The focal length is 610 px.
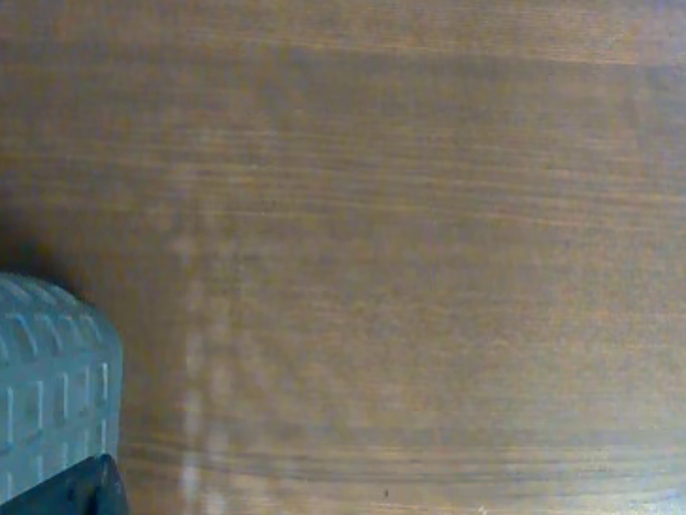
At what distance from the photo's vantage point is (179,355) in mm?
396

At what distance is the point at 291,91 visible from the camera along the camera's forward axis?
39.5cm

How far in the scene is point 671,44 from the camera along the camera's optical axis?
364 millimetres

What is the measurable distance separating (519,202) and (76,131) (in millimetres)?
282

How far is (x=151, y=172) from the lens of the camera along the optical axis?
0.404 m

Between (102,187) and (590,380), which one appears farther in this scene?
(102,187)

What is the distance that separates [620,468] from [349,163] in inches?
10.02

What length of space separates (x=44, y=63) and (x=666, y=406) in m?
0.447

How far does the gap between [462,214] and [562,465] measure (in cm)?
16.8

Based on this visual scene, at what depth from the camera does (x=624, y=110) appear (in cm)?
36.6

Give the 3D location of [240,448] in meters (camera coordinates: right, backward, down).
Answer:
(-0.062, -0.388, 0.118)

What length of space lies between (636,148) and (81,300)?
14.11 inches

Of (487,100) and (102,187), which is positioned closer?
(487,100)

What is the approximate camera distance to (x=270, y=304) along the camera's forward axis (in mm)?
390

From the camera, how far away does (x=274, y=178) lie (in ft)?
1.292

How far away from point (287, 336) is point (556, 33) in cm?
25.5

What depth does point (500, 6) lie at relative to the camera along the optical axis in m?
0.380

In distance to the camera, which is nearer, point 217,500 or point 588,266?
point 588,266

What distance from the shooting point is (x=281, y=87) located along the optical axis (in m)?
0.396

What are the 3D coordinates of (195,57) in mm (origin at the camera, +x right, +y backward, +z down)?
(-91, -404, -126)

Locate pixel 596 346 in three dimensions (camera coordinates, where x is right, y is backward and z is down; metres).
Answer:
(0.157, -0.362, 0.055)
